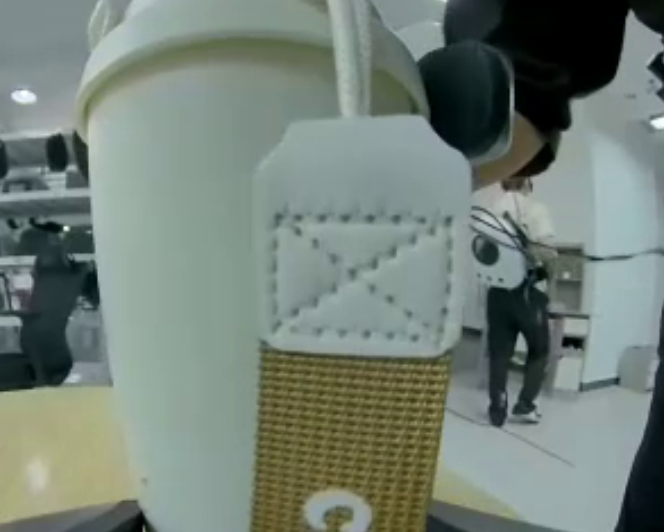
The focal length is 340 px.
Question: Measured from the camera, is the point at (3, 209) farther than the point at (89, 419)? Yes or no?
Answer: yes

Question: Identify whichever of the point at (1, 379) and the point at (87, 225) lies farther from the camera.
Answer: the point at (87, 225)

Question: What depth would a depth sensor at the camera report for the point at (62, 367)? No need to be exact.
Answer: 5 feet

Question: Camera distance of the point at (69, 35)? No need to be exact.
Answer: 7 feet

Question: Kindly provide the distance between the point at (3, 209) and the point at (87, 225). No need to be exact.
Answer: 2 feet

